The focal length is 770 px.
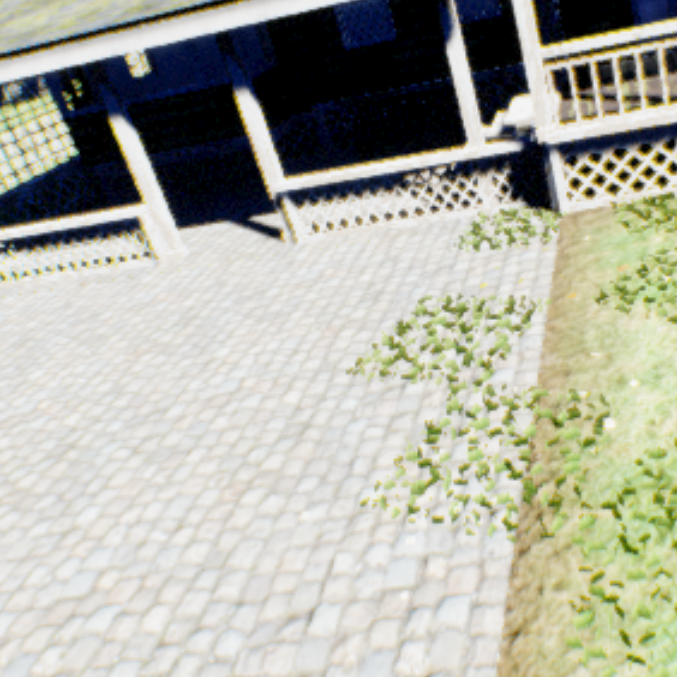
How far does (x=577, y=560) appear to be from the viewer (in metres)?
4.70

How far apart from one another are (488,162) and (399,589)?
6.58m

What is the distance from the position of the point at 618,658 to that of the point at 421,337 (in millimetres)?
4170

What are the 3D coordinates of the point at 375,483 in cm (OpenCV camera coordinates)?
(33, 109, 601)

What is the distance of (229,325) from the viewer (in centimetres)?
953

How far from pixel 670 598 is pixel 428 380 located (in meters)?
3.23

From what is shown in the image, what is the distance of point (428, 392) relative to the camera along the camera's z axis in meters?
6.87

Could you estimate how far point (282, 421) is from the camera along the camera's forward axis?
7243mm

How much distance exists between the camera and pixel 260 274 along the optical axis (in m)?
10.7

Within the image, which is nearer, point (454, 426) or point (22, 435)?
point (454, 426)

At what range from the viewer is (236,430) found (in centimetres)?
735

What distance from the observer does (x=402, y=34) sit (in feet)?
45.1

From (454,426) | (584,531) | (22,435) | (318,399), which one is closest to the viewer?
(584,531)

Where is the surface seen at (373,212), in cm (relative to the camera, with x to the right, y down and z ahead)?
(55, -181, 1082)

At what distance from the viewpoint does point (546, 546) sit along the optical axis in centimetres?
488

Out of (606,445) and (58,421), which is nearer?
(606,445)

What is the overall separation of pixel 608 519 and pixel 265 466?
2950 mm

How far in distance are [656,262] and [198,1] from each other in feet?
20.9

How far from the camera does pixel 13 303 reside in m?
12.8

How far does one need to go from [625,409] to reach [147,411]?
477cm

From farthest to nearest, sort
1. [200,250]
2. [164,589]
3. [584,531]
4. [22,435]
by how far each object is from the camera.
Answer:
1. [200,250]
2. [22,435]
3. [164,589]
4. [584,531]

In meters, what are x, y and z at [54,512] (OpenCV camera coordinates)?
(-2.32, 1.43, 7.14)

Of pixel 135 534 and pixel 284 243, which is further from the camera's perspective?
pixel 284 243
